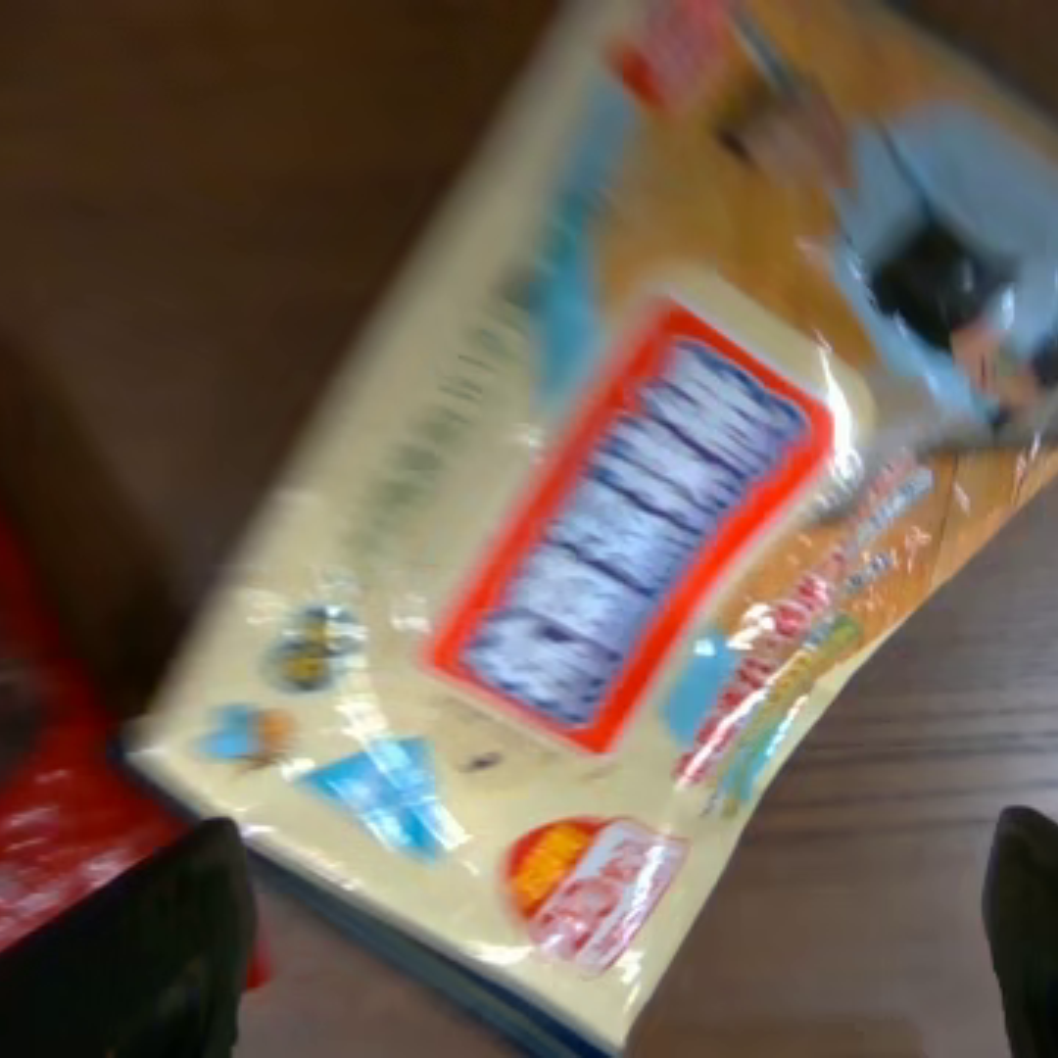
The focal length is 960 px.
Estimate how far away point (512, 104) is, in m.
0.19
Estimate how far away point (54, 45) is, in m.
0.18
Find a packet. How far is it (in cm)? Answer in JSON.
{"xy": [789, 298], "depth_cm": 16.8}
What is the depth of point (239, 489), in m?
0.21
